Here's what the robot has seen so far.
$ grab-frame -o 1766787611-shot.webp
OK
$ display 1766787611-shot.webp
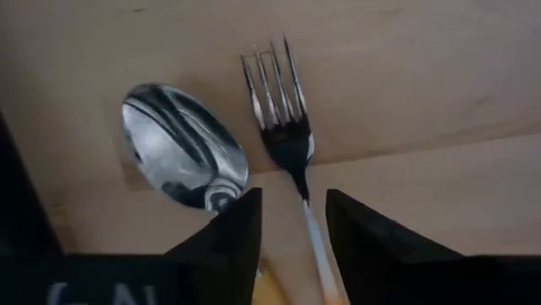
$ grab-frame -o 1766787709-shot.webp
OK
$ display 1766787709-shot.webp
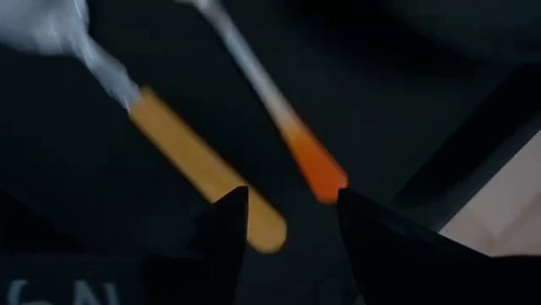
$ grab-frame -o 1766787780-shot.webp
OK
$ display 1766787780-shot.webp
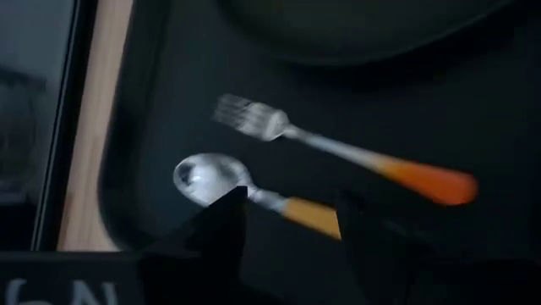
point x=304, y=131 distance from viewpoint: 0.192 m
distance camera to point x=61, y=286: 0.035 m
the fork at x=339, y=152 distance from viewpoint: 0.178 m
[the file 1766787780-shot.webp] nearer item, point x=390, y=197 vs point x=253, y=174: point x=390, y=197
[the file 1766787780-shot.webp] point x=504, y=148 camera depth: 0.140 m
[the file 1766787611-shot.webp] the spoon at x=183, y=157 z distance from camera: 0.110 m
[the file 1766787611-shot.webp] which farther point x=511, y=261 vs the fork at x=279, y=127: the fork at x=279, y=127
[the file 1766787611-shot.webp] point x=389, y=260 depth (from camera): 0.061 m
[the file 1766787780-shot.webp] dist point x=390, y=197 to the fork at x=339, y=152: 0.042 m
